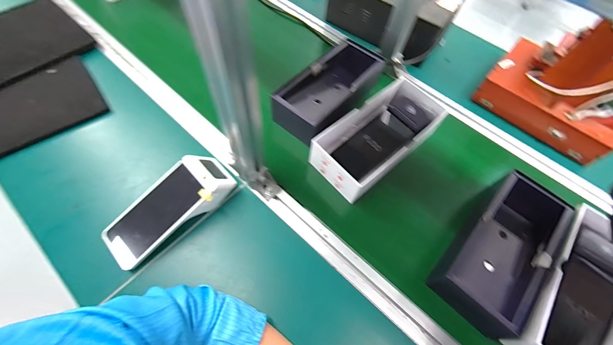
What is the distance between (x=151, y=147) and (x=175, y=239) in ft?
0.650

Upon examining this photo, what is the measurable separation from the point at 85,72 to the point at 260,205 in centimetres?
50.3

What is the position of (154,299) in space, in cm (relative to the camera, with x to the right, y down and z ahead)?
(-16.6, 13.8, 29.7)

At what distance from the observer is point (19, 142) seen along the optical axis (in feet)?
1.658

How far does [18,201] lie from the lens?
46.3 centimetres

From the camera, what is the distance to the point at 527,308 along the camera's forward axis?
1.215 ft

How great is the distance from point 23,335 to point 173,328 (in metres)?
0.115

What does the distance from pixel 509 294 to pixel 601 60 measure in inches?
17.20

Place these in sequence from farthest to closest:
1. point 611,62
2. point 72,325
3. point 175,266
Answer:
point 611,62, point 175,266, point 72,325

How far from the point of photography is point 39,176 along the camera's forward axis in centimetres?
48.3

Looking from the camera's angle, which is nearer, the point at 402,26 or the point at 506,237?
the point at 506,237

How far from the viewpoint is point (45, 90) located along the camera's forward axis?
0.560m

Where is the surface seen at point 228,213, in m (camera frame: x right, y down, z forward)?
(-0.136, 0.071, 0.476)

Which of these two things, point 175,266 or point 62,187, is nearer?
point 175,266

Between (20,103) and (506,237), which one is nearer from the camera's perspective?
(506,237)

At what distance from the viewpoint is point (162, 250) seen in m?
0.433

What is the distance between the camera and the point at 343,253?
0.451 metres

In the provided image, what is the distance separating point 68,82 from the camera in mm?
576

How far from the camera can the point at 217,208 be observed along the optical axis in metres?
0.476

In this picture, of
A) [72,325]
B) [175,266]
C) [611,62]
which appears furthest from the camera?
[611,62]

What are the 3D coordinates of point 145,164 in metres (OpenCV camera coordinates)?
(-0.300, -0.014, 0.507)

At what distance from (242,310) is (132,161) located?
0.349m

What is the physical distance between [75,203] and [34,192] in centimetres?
7.7
